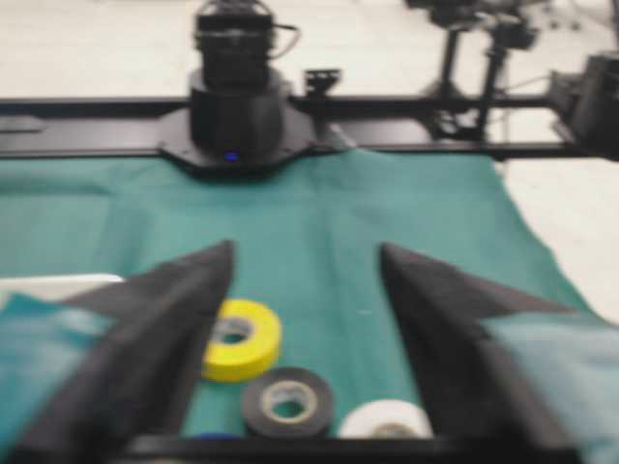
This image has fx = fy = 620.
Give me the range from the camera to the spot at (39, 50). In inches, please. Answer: 129.3
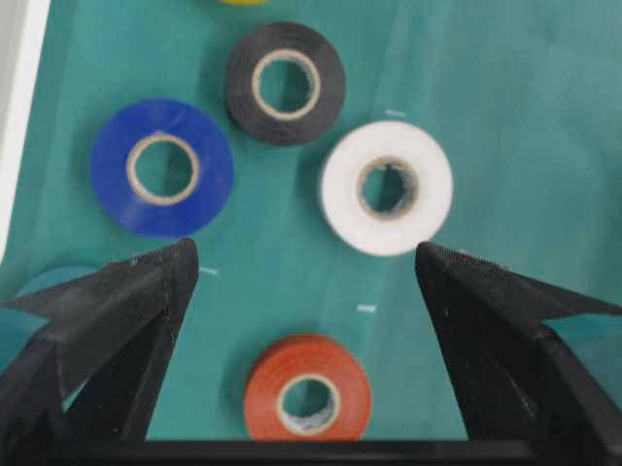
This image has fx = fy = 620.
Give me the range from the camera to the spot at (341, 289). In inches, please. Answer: 15.1
